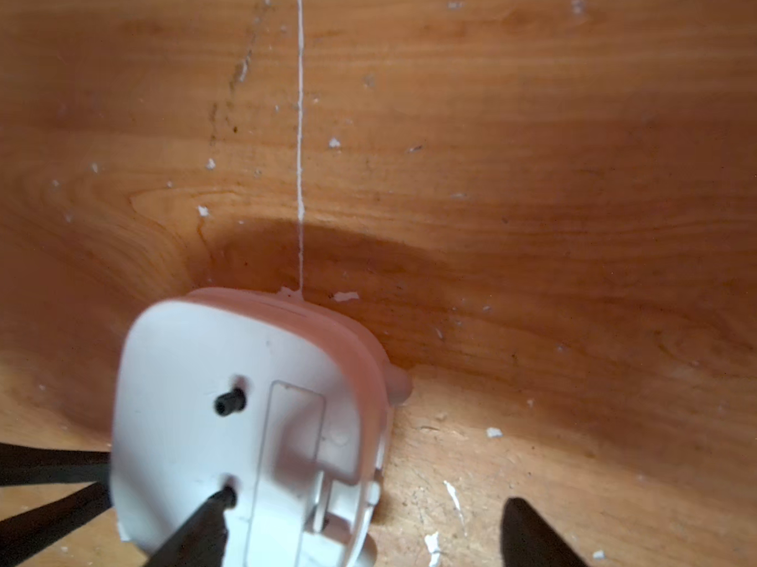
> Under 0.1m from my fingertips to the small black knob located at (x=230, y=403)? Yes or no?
Yes
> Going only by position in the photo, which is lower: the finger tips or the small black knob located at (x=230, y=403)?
The finger tips
